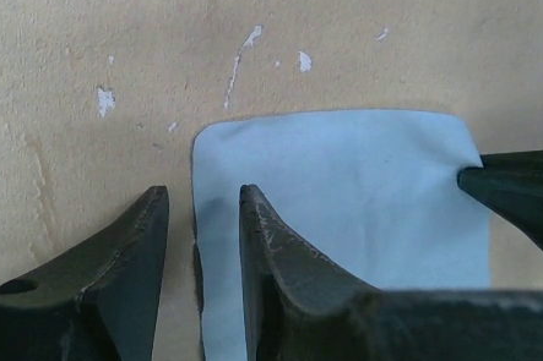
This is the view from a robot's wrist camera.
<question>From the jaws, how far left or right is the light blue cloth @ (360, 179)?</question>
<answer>59 mm right.</answer>
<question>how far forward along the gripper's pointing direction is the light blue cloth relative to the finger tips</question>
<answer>24 mm.</answer>
